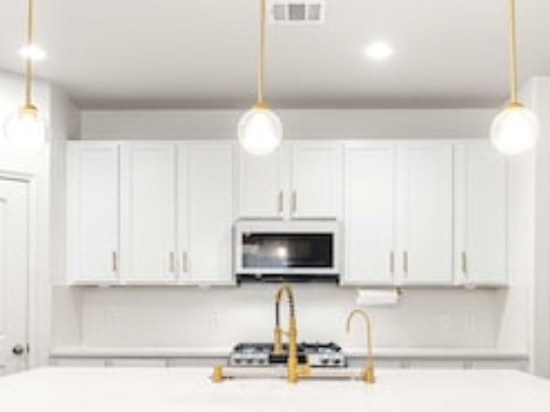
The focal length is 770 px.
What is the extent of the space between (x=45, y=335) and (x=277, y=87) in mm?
2203

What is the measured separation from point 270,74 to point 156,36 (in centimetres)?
89

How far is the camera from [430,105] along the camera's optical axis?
18.5 feet

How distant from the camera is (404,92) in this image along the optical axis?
5.31m

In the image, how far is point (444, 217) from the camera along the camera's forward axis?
207 inches

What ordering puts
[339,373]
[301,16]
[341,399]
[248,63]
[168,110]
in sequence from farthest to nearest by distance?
1. [168,110]
2. [248,63]
3. [301,16]
4. [339,373]
5. [341,399]

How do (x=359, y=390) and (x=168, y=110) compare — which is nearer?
(x=359, y=390)

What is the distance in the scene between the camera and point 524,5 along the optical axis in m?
3.87

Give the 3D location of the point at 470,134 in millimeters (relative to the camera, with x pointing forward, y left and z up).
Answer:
(5676, -1403, 493)

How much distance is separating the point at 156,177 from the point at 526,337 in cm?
265

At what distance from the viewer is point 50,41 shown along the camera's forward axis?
437cm

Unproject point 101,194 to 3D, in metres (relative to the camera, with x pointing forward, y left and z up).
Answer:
(5.34, 1.19, 0.06)

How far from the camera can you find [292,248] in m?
5.18

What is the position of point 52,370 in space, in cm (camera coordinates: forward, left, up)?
(309, 91, -67)

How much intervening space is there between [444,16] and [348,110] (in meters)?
1.76

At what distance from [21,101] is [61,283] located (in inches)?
47.3

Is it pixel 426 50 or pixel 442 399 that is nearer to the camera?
pixel 442 399

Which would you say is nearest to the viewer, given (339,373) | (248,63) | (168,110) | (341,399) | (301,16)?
(341,399)

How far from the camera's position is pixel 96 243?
5.29 metres

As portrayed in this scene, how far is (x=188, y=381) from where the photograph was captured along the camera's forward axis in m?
2.76

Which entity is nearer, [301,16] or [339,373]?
[339,373]

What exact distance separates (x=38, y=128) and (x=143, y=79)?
2.31 m

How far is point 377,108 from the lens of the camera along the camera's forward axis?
5.68 m
